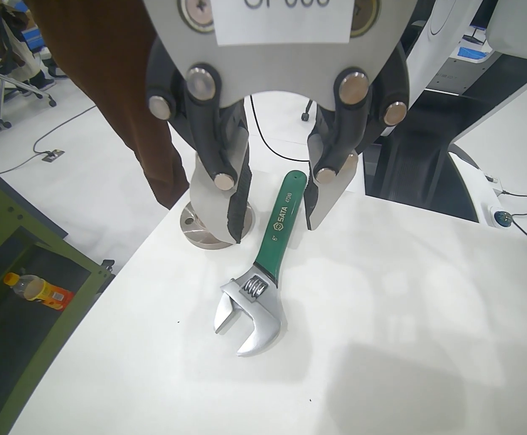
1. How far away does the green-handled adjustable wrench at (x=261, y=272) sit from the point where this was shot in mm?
132
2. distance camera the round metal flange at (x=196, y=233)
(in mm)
154
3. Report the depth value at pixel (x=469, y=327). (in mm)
109
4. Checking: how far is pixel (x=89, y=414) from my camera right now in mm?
87
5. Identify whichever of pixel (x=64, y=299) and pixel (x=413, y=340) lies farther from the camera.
pixel (x=64, y=299)
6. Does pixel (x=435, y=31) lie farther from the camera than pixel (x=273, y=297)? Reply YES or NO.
YES
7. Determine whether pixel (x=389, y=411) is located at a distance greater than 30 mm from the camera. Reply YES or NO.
YES
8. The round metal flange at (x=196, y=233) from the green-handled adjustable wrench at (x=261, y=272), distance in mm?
59
